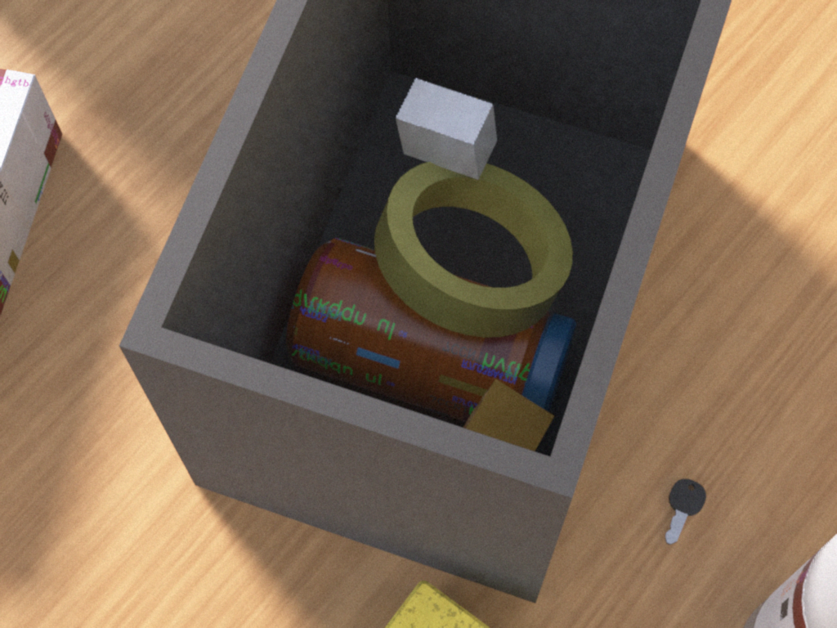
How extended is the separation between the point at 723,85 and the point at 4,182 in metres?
0.44

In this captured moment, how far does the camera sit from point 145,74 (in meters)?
0.93

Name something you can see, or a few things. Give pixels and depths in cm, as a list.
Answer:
- key [683, 505]: 81.8 cm

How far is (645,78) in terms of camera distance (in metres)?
0.83

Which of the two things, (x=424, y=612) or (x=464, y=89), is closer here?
(x=424, y=612)

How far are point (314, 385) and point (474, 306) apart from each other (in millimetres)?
151

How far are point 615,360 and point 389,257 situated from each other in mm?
178

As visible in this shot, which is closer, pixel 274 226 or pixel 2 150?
pixel 274 226

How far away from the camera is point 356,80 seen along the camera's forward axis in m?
0.84

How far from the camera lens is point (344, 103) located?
828 millimetres

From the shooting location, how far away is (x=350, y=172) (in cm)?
89.7

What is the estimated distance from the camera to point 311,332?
0.79 m

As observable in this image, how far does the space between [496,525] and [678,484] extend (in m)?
0.18

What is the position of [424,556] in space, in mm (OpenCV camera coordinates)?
(3, 130, 790)

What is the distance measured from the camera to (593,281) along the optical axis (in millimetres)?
869

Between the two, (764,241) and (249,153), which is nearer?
(249,153)

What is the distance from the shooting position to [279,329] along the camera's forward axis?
0.85 meters

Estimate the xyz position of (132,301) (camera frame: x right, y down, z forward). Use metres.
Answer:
(-0.169, -0.007, 0.870)
